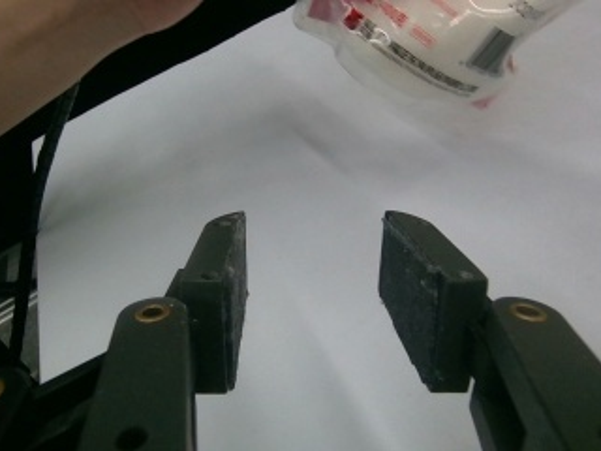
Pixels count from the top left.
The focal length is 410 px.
Which lies at a shorter distance from the camera: the surface at (526, 288) or the surface at (517, 83)?
The surface at (526, 288)

Estimate the extra distance from the camera to the surface at (139, 130) compared with the surface at (432, 51).
About 17.8 cm

How far from the camera would you say the surface at (462, 329) is?
About 7.5 cm

How far back from the lens is the surface at (539, 262)?
About 19.9 cm

Does the surface at (201, 271) sit beyond the 5.2 cm mark from the camera?
Yes

Between the surface at (526, 288) and the surface at (517, 83), what's the distance?
About 16.2 cm

